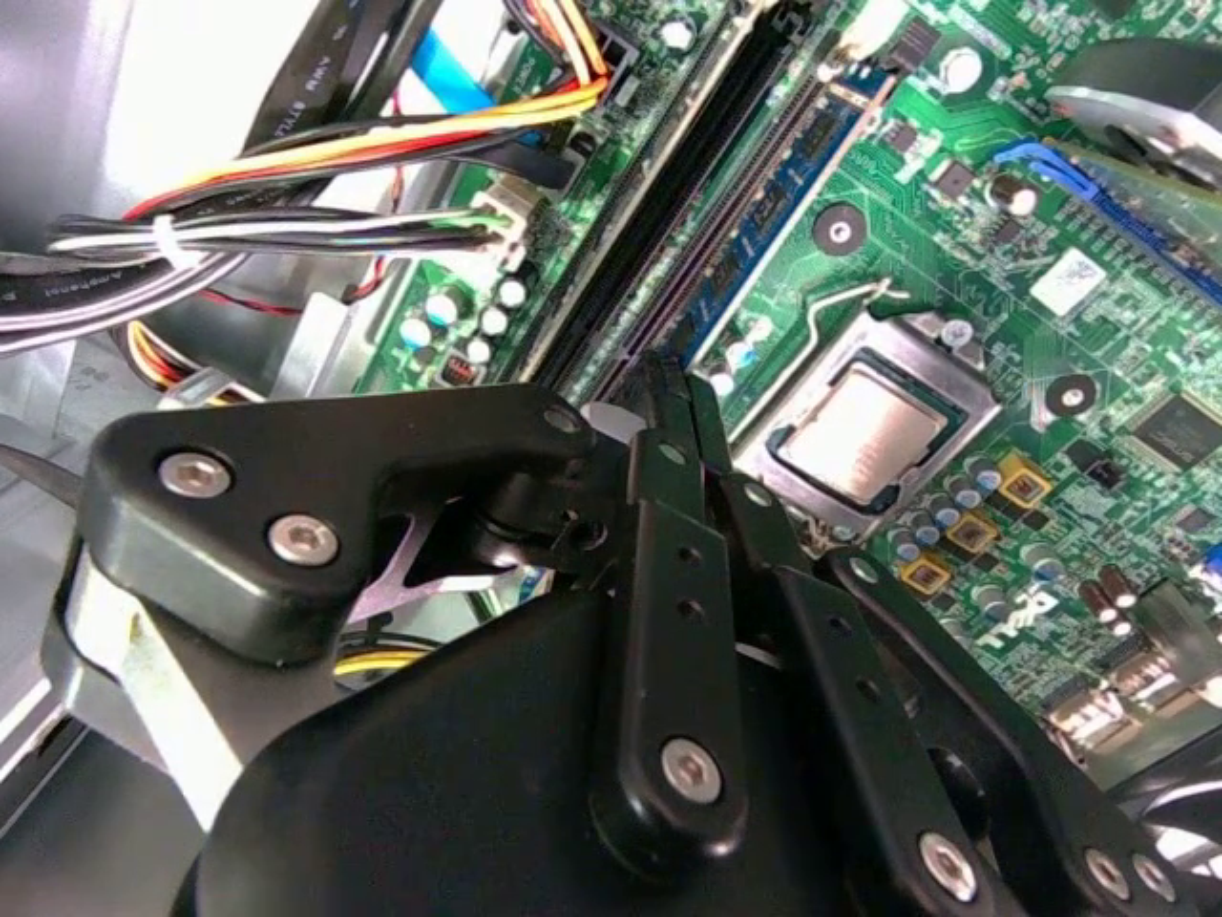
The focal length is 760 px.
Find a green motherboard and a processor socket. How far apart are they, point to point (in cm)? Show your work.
Green motherboard: at (1072, 497), depth ≈ 20.5 cm
Processor socket: at (867, 430), depth ≈ 19.4 cm
Gap across the image ≈ 6.3 cm
Depth gap = 20.5 - 19.4 = 1.1 cm
Distance = sqrt(gap across the image^2 + depth gap^2) = sqrt(6.3^2 + 1.1^2) = 6.4 cm
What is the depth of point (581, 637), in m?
0.085
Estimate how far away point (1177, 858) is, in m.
0.190
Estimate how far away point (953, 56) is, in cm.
15.3
